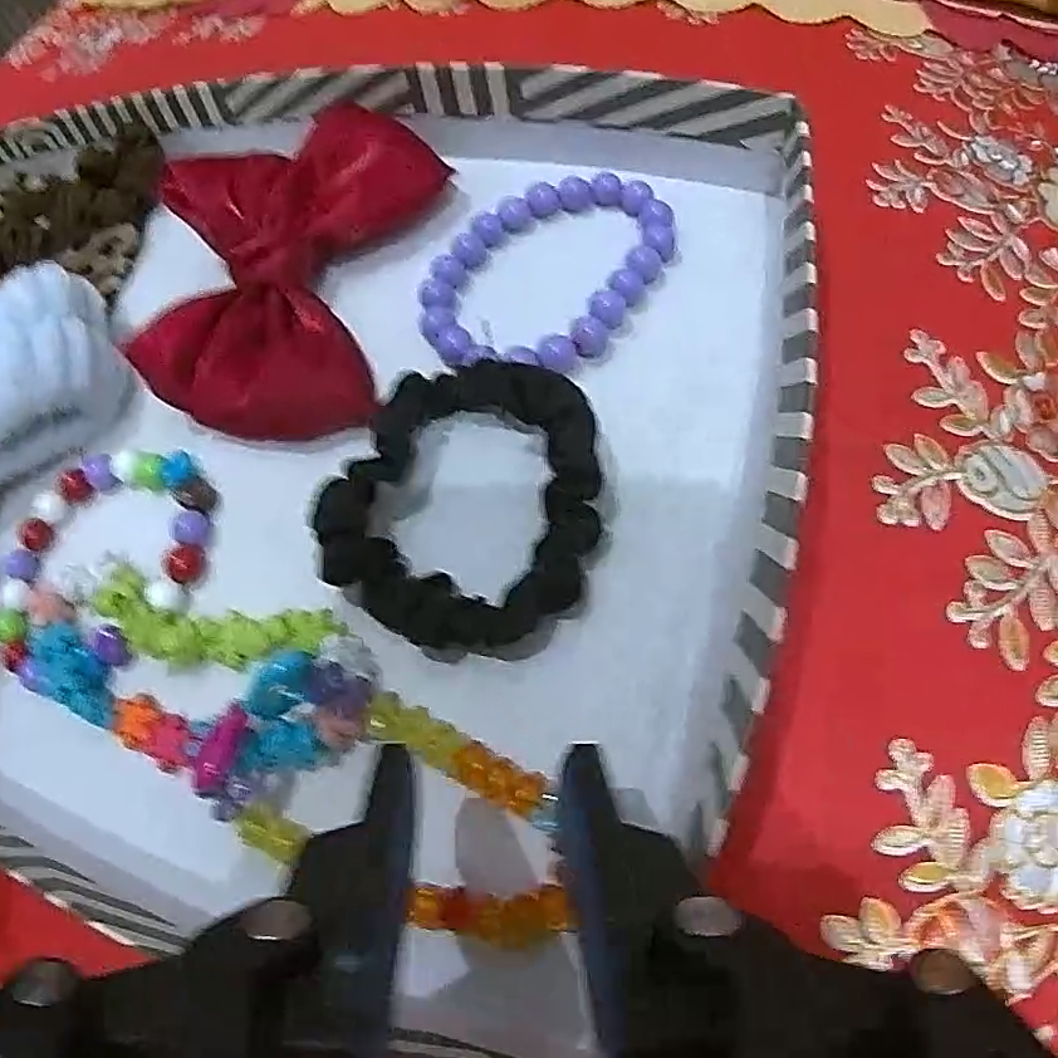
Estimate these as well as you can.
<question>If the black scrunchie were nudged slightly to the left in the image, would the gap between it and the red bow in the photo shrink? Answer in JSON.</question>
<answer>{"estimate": "yes"}</answer>
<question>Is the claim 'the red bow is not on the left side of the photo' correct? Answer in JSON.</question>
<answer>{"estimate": "no"}</answer>
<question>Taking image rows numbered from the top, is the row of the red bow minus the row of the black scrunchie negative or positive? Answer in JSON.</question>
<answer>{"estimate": "negative"}</answer>
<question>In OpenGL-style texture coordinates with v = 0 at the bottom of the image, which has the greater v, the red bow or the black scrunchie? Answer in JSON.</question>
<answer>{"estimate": "the red bow"}</answer>
